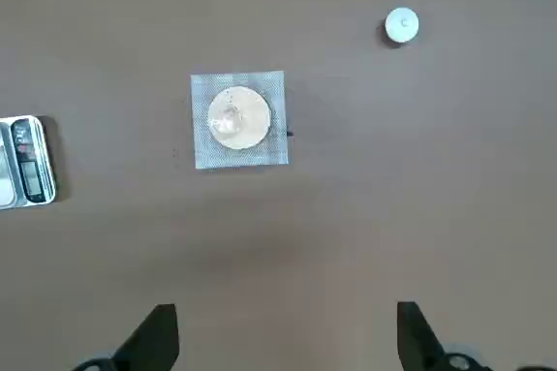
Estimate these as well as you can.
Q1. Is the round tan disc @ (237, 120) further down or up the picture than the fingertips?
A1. Up

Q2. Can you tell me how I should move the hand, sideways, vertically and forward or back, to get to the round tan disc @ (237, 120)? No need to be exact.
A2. Left by 90 mm, up by 85 mm and forward by 354 mm

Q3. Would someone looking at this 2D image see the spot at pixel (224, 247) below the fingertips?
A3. No

